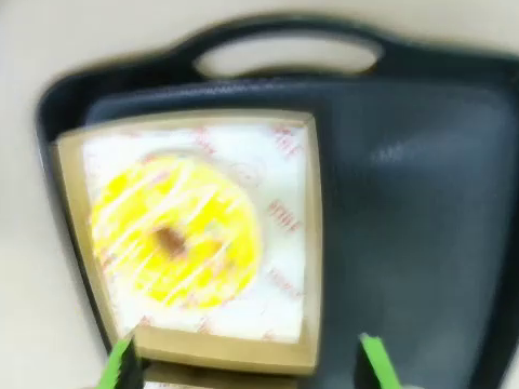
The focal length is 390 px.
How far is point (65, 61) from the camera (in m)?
0.206
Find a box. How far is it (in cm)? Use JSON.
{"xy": [185, 347], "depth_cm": 24.0}
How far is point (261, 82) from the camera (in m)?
0.188
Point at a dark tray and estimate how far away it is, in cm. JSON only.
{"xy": [441, 139], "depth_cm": 18.1}
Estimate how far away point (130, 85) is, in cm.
19.4
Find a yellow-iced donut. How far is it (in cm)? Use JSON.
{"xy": [175, 226], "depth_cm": 19.9}
